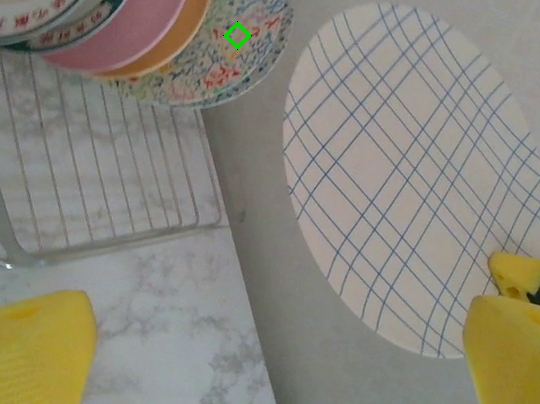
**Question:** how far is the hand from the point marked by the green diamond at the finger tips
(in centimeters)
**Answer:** 44.7

